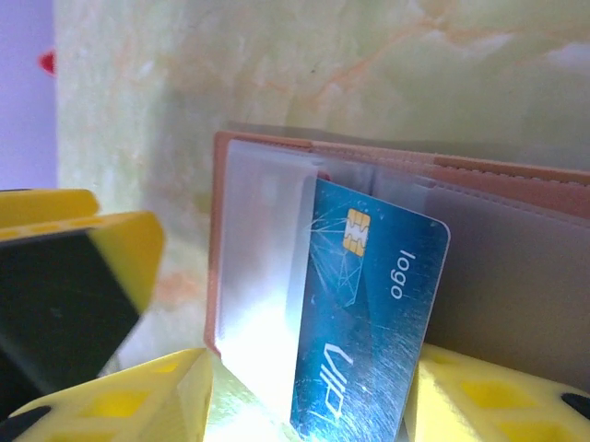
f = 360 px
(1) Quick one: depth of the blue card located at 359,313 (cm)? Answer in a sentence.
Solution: The distance between the lens and the blue card located at 359,313 is 9.6 centimeters.
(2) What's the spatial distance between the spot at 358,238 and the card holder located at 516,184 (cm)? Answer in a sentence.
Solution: The estimated distance from the card holder located at 516,184 to the spot at 358,238 is 3.9 centimeters.
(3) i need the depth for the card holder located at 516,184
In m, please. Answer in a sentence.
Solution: The card holder located at 516,184 appears at a camera distance of 0.079 meters.
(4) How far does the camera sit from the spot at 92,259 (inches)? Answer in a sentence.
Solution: Looking through the camera, the spot at 92,259 is about 4.3 inches away.
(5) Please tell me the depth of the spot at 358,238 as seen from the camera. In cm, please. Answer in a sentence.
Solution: The estimated depth of the spot at 358,238 from the camera is 9.5 centimeters.
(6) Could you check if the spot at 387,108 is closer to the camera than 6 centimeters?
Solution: No.
